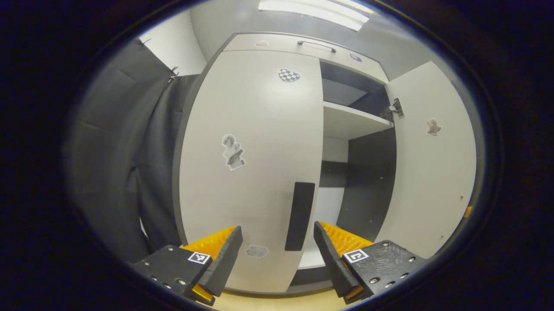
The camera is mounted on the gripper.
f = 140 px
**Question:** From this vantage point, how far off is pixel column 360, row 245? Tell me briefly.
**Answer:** 7.8 cm, roughly.

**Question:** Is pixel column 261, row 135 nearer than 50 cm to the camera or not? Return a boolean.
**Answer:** True

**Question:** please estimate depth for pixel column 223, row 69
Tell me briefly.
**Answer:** Around 22.7 cm.

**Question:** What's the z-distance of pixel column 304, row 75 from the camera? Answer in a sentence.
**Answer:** It's about 23.8 cm away.

